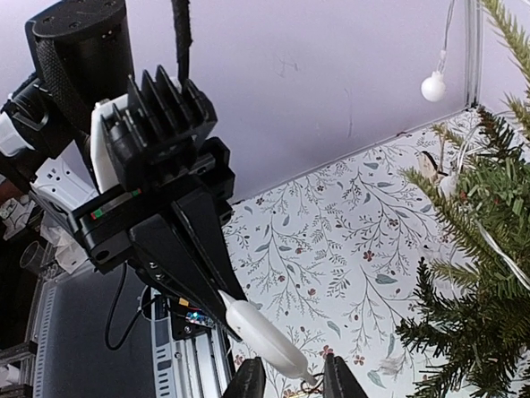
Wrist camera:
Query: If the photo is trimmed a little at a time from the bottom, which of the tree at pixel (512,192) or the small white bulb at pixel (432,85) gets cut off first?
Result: the tree
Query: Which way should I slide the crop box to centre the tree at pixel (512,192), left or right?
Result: right
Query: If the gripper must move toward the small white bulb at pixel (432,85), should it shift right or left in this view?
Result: right
